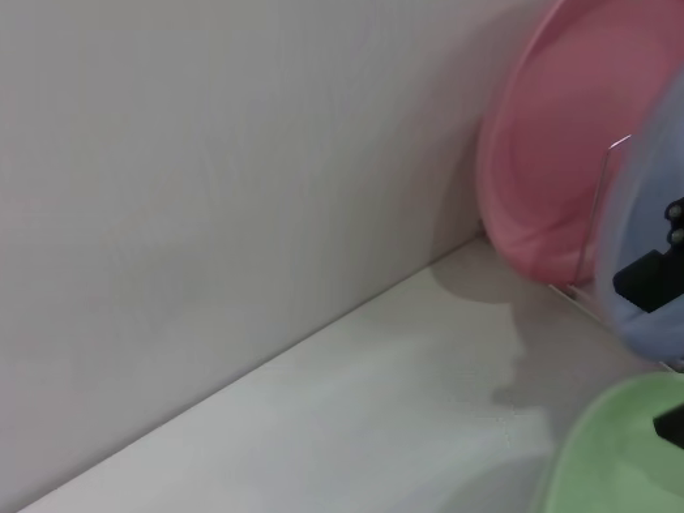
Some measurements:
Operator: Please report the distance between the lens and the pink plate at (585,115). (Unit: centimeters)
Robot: Maybe 44.6cm.
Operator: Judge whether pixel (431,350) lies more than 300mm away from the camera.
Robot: yes
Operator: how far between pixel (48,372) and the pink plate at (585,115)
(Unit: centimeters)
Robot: Close to 31.1cm.
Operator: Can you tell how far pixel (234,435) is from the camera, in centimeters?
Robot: It's 43.2cm away.
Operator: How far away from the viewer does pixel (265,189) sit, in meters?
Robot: The camera is 0.381m from pixel (265,189).
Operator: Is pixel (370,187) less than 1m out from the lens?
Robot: yes
